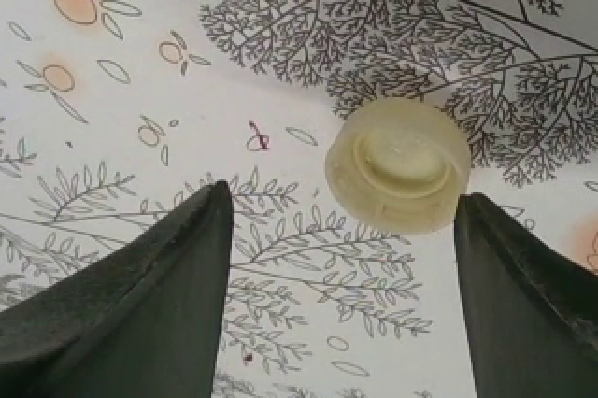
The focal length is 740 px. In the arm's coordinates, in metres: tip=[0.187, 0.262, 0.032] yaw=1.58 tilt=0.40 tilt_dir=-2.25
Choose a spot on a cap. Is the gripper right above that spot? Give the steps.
Cap: at (397, 167)
Where the gripper would land: (362, 163)
Error right in the picture ~ 0.007 m
Error up in the picture ~ -0.001 m
Picture right, in the arm's axes = (cos(yaw), sin(yaw)) = (cos(1.58), sin(1.58)) = (-0.009, 1.000)
Picture up, in the arm's axes = (-sin(yaw), cos(yaw)) = (-1.000, -0.009)
Move = error right * picture right + error up * picture up = 0.007 * (-0.009, 1.000) + (-0.001) * (-1.000, -0.009) = (0.001, 0.007) m
New position = tip + move = (0.187, 0.262) + (0.001, 0.007) = (0.188, 0.269) m
Length of the move = sqrt(0.001**2 + 0.007**2) = 0.007 m
Lined up (within 0.02 m)? 0.007 < 0.02, so yes
